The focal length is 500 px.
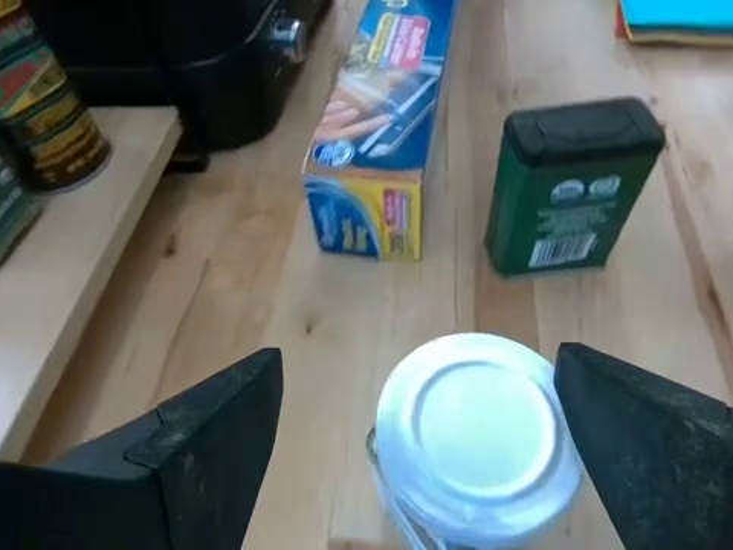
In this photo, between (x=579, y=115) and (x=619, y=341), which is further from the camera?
(x=619, y=341)

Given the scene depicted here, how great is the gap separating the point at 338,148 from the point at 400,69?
0.071 m

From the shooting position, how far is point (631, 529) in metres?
0.080

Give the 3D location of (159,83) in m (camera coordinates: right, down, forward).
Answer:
(-0.120, -0.111, 0.287)

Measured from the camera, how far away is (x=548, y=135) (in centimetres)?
19.5

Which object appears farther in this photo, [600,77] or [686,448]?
[600,77]

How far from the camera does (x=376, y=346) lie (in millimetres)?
241

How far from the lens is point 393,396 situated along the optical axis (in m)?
0.116

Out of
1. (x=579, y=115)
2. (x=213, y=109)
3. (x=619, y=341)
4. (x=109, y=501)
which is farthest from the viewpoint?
(x=213, y=109)

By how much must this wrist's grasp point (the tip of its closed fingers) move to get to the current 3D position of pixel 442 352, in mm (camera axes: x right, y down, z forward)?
(8, -1, 10)

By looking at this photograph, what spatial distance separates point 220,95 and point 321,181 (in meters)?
0.118

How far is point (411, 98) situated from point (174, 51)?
136 millimetres

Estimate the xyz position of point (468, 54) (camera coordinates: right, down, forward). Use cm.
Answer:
(7.9, -17.1, 38.2)

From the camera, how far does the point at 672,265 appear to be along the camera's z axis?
253 mm

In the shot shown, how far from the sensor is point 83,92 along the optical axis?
297 mm

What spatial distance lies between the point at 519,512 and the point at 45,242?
0.784 ft

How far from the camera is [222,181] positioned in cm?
32.0

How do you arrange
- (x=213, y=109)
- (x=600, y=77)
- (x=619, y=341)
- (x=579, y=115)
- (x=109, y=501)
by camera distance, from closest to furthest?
(x=109, y=501)
(x=579, y=115)
(x=619, y=341)
(x=213, y=109)
(x=600, y=77)

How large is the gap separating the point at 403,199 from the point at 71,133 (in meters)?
0.168

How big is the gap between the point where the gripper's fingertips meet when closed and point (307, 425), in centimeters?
12.6

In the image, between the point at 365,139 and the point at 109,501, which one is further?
the point at 365,139

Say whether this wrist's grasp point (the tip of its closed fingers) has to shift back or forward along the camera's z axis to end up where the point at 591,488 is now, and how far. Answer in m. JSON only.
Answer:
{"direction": "forward", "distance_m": 0.086}

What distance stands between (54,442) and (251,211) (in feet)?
0.513

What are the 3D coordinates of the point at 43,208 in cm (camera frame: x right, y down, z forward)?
(-16.4, -3.4, 25.0)

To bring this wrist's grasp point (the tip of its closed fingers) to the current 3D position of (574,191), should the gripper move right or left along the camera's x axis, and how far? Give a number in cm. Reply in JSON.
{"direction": "right", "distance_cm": 7.6}

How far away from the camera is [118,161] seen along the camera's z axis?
268 mm

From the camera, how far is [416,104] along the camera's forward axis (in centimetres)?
25.3
